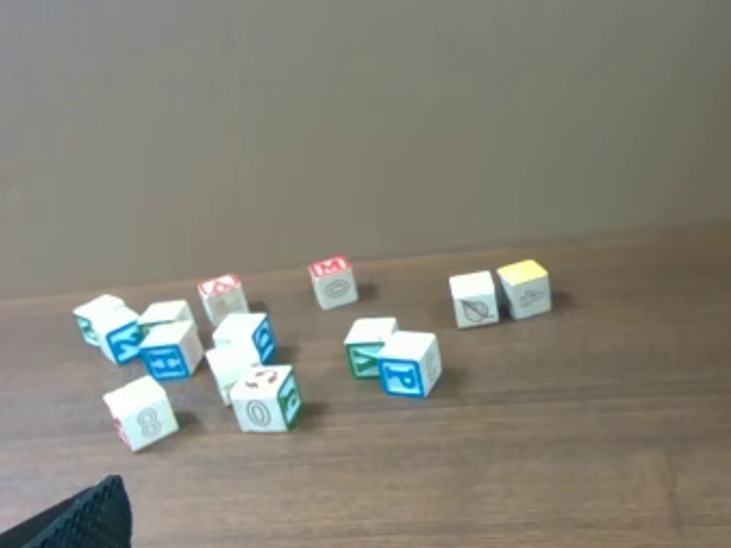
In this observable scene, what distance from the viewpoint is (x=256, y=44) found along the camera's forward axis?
58.5 centimetres

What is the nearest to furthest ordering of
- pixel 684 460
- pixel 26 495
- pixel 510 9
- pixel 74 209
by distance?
pixel 684 460
pixel 26 495
pixel 510 9
pixel 74 209

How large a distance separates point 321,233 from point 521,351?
0.256 meters

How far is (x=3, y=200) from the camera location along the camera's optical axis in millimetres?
696

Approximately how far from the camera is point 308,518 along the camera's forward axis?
367 mm

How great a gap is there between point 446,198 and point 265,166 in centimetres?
16.2

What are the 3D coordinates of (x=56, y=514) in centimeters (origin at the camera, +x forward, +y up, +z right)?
(8.7, -2.8, -3.5)

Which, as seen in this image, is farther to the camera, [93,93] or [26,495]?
[93,93]

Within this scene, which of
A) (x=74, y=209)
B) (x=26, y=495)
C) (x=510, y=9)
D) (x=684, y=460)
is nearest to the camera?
(x=684, y=460)

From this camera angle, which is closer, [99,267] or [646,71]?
[646,71]

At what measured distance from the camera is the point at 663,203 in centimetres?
58.3

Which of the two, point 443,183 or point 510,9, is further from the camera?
point 443,183

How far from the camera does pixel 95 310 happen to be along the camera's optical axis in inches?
23.30

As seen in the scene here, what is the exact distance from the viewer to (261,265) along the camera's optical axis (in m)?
0.681

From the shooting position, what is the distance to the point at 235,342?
1.609 ft

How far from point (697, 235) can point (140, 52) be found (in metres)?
0.492

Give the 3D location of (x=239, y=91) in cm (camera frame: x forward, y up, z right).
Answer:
(60.6, 15.4, -10.3)

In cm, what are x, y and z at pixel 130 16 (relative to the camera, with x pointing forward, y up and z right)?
(59.3, 20.9, -18.7)

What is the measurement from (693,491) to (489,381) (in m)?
0.149

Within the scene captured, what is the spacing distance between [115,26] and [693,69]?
47.2cm

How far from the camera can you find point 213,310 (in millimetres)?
580

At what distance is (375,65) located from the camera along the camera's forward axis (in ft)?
1.887

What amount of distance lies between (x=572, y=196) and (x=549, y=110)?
80 mm
